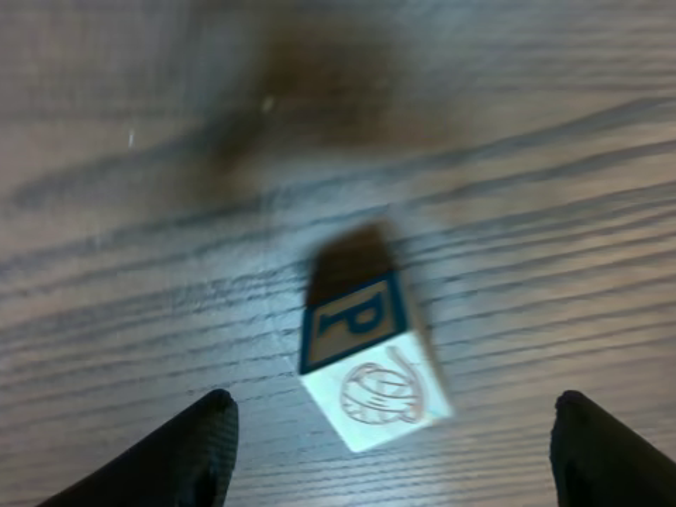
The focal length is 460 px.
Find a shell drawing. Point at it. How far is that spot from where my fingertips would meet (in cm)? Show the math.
Where the fingertips would meet: pixel (384, 416), depth ≈ 9.5 cm
Shell drawing: pixel (382, 396), depth ≈ 10.9 cm
Ahead = object depth - fingertip depth = 10.9 - 9.5 = 1.4 cm
Right of the fingertips ≈ -0.1 cm
Down from the fingertips ≈ 0.0 cm
Distance = √(ahead² + right² + down²) = √(1.4² + (-0.1)² + 0.0²) = 1.4 cm
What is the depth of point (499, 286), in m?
0.134
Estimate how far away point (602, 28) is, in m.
0.105
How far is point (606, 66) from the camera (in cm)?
10.9
